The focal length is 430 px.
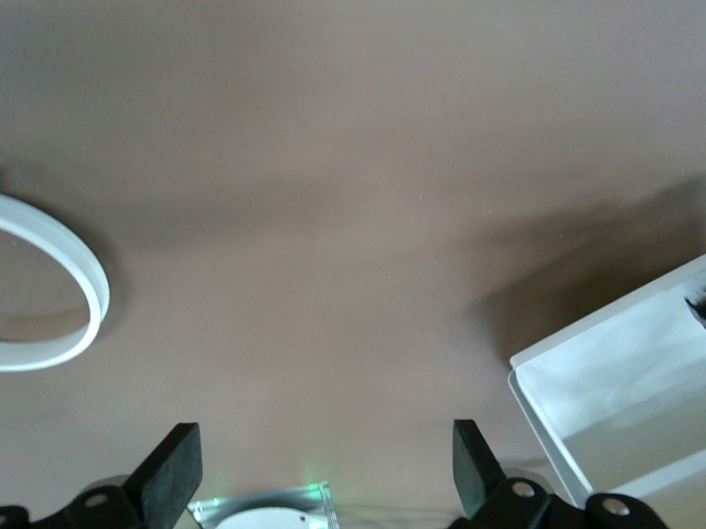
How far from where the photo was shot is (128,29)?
0.25 m

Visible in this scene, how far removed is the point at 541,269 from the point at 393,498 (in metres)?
0.45

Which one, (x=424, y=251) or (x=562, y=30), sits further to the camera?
(x=424, y=251)

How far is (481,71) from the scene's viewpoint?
11.44 inches

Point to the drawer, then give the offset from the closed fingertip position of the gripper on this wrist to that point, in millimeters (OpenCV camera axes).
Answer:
(618, 387), offset (275, 57, 264)

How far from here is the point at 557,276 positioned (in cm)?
41.5

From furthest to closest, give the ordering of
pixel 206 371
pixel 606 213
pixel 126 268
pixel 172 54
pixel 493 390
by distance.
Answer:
pixel 493 390 → pixel 206 371 → pixel 606 213 → pixel 126 268 → pixel 172 54

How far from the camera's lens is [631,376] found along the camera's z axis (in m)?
0.43

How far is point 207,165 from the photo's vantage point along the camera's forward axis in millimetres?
305

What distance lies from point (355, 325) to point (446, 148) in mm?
189

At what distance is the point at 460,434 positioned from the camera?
13.7cm

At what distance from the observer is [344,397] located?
485 mm

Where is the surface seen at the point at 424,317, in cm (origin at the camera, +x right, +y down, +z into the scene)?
(6.7, 4.8, 42.6)

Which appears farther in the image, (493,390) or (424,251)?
(493,390)

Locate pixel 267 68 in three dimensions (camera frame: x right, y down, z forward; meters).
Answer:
(-0.057, -0.129, 0.272)

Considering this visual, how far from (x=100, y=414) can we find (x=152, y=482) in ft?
1.35

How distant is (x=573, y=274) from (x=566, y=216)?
0.07 meters

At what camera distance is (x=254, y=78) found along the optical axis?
10.83 inches
